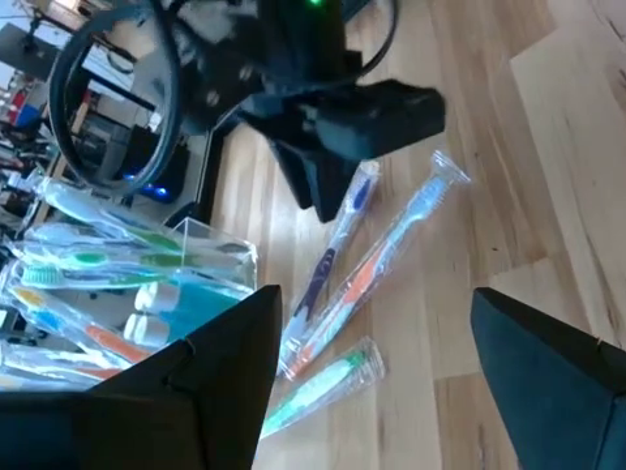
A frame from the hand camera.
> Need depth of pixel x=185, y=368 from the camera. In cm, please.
6.6 cm
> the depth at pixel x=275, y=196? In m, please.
0.461 m
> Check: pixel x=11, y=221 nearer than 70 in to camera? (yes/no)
no
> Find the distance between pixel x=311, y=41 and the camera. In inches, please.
8.3 in
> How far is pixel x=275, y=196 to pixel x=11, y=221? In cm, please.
358.3 cm
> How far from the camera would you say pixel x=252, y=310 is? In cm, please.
9.0 cm
